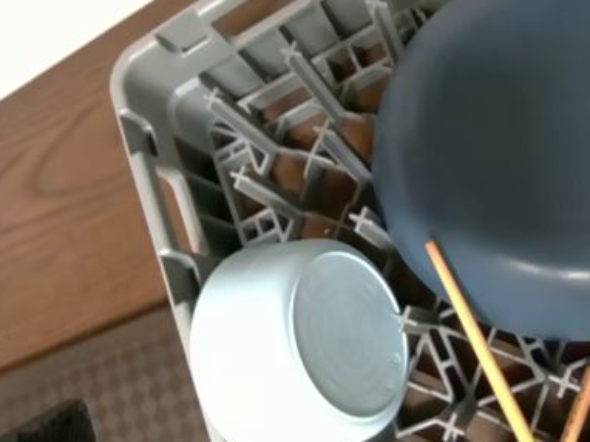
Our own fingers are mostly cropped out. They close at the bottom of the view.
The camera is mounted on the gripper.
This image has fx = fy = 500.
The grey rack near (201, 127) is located 13in from the end effector's fingertips.
